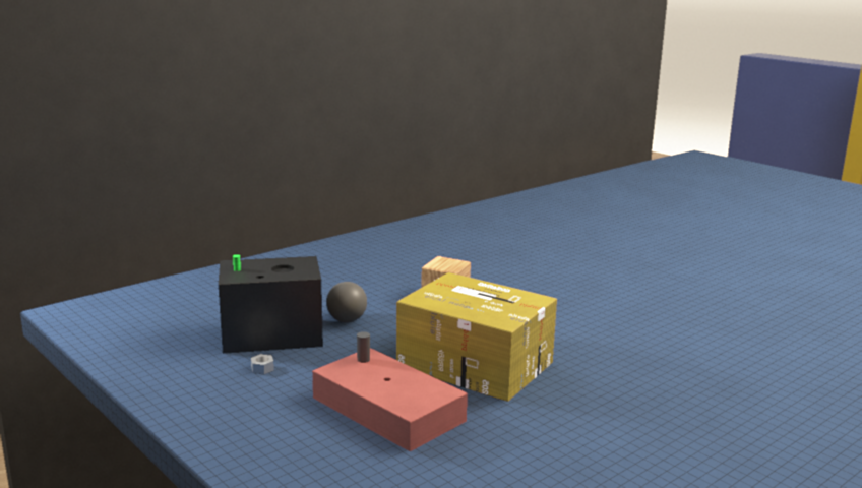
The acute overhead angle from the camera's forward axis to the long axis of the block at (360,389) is 46°.
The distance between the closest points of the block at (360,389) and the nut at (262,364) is 6.5 cm.
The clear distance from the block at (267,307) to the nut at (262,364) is 2.8 cm.
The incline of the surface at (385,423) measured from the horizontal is 90°.
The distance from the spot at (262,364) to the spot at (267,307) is 6.1 cm.
